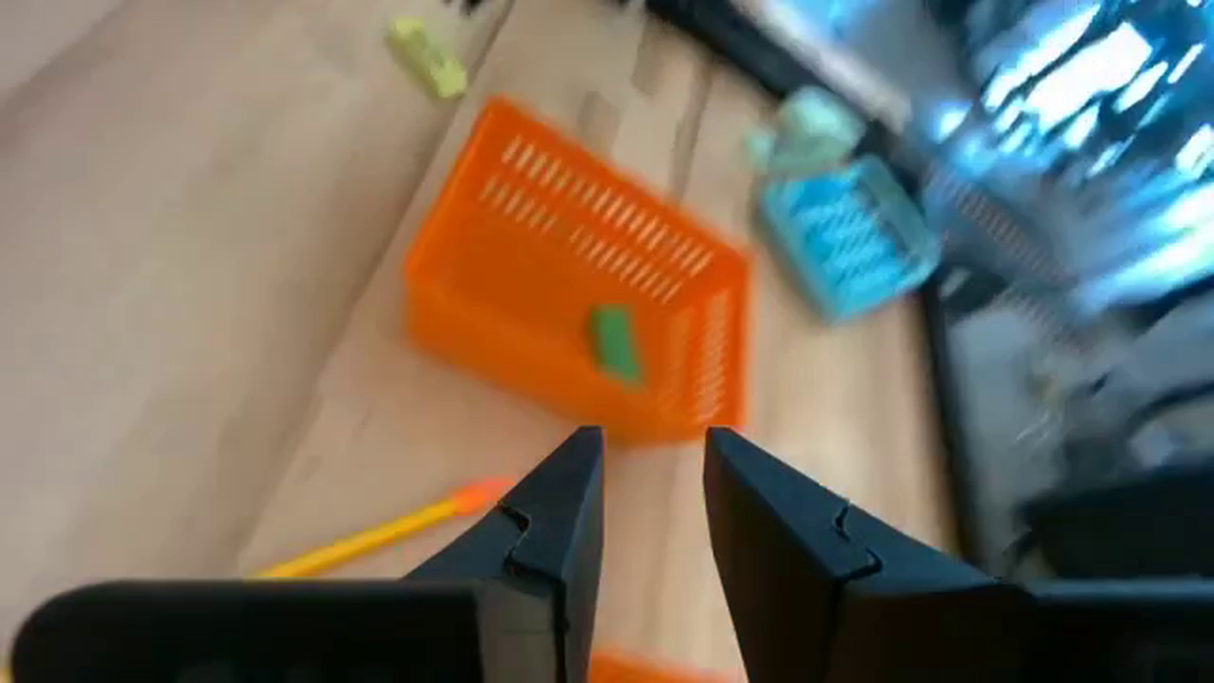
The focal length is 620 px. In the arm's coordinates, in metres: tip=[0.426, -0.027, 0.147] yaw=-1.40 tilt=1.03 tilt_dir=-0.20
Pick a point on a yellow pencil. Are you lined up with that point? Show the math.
Yellow pencil: pixel (475, 496)
Where the gripper would land if it went straight down: (408, 596)
Gap right in the image ≈ 0.017 m
Gap up in the image ≈ 0.038 m
Image right, in the arm's axes = (cos(yaw), sin(yaw)) = (cos(-1.40), sin(-1.40)) = (0.170, -0.985)
Image up, in the arm's axes = (-sin(yaw), cos(yaw)) = (0.985, 0.170)
Move = gap right * image right + gap up * image up = 0.017 * (0.170, -0.985) + 0.038 * (0.985, 0.170) = (0.040, -0.010) m
Target = tip + move = (0.426, -0.027) + (0.040, -0.010) = (0.466, -0.037) m
Distance to move = sqrt(0.040^2 + (-0.010)^2) = 0.041 m
Lined up (within 0.02 m)? 0.041 >= 0.02, so no
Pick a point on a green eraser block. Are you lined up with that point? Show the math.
Green eraser block: pixel (617, 351)
Where the gripper would land if it went straight down: (408, 596)
Gap right in the image ≈ 0.080 m
Gap up in the image ≈ 0.121 m
Image right, in the arm's axes = (cos(yaw), sin(yaw)) = (cos(-1.40), sin(-1.40)) = (0.170, -0.985)
Image up, in the arm's axes = (-sin(yaw), cos(yaw)) = (0.985, 0.170)
Move = gap right * image right + gap up * image up = 0.080 * (0.170, -0.985) + 0.121 * (0.985, 0.170) = (0.133, -0.058) m
Target = tip + move = (0.426, -0.027) + (0.133, -0.058) = (0.559, -0.085) m
Distance to move = sqrt(0.133^2 + (-0.058)^2) = 0.145 m
Lined up (within 0.02 m)? 0.145 >= 0.02, so no
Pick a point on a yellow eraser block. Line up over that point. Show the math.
Yellow eraser block: pixel (437, 65)
Where the gripper would land if it went straight down: (408, 596)
Gap right in the image ≈ -0.035 m, ignoring height (the point only appears right of the landing spot because of the viewpoint)
Gap up in the image ≈ 0.271 m
Image right, in the arm's axes = (cos(yaw), sin(yaw)) = (cos(-1.40), sin(-1.40)) = (0.170, -0.985)
Image up, in the arm's axes = (-sin(yaw), cos(yaw)) = (0.985, 0.170)
Move = gap right * image right + gap up * image up = -0.035 * (0.170, -0.985) + 0.271 * (0.985, 0.170) = (0.261, 0.081) m
Target = tip + move = (0.426, -0.027) + (0.261, 0.081) = (0.687, 0.054) m
Distance to move = sqrt(0.261^2 + 0.081^2) = 0.273 m
Lined up to begin with (within 0.02 m)? 0.273 >= 0.02, so no
